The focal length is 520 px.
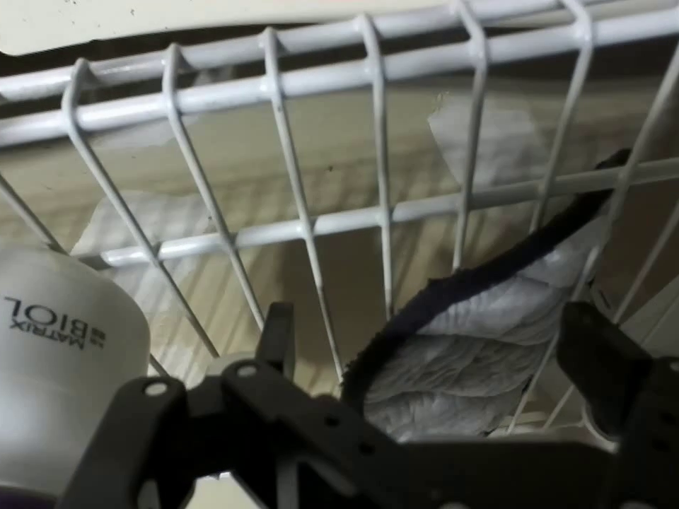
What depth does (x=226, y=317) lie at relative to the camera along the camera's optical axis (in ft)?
1.567

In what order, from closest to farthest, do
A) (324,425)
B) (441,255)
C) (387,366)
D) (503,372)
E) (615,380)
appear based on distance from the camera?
(324,425), (615,380), (387,366), (503,372), (441,255)

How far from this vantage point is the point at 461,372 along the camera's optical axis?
0.638 feet

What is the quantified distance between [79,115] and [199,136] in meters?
0.543

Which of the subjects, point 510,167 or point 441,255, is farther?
point 510,167

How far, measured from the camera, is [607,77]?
60.5 cm

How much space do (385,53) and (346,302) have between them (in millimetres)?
359

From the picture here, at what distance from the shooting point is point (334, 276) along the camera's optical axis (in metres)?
0.498

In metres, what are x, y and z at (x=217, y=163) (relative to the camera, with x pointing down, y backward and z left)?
(-0.107, -0.612, 0.144)

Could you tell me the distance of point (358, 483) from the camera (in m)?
0.077

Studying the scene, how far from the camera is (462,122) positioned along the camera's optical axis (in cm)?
60.7

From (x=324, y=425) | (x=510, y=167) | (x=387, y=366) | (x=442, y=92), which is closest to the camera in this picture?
(x=324, y=425)

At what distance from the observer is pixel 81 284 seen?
0.152 m

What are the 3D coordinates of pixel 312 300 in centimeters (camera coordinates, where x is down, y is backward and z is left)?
(4.3, -48.2, 2.5)

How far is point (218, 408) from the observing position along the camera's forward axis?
0.111 metres

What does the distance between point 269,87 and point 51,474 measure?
0.108 metres

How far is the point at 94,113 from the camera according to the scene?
12.4 cm

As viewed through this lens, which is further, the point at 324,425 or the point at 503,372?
the point at 503,372

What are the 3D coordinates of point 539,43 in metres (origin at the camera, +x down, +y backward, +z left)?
(-0.050, -0.123, -0.047)

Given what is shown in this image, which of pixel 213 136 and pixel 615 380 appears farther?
pixel 213 136

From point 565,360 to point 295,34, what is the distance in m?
0.123

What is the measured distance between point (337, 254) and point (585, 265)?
1.110ft

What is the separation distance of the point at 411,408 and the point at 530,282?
0.211 feet
